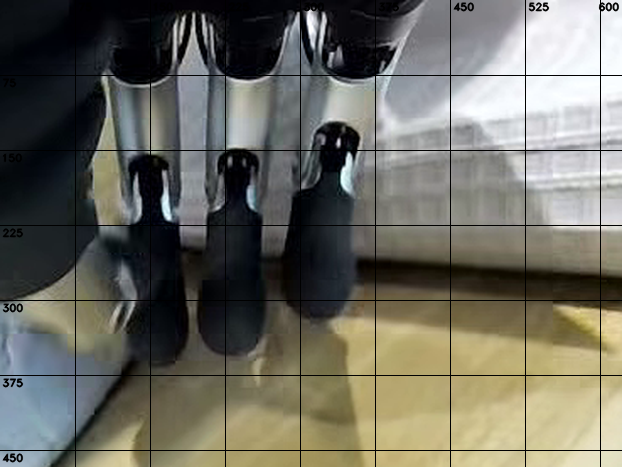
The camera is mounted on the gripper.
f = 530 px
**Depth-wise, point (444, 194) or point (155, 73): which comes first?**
Point (155, 73).

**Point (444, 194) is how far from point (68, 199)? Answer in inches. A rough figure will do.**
4 inches.

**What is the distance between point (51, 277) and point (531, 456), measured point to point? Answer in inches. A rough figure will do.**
4 inches.

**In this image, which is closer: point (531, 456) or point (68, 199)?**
Point (68, 199).

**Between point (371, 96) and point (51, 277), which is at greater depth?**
Point (371, 96).

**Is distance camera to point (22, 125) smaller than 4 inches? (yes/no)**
Yes.

